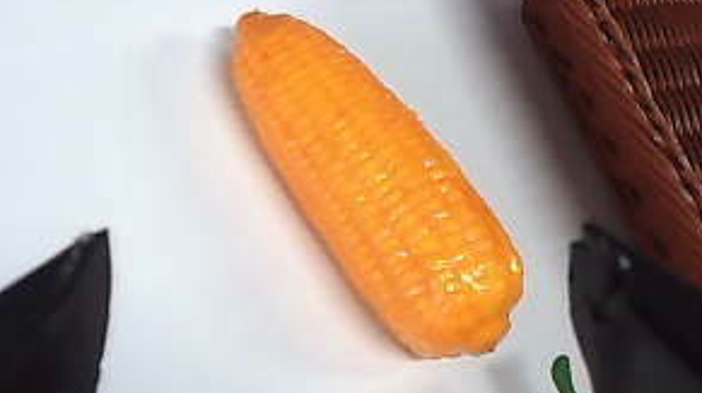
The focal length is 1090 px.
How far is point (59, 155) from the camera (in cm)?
35.7
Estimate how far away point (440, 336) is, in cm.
33.7
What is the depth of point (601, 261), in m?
0.120
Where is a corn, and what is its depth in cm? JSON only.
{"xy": [382, 189], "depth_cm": 34.4}
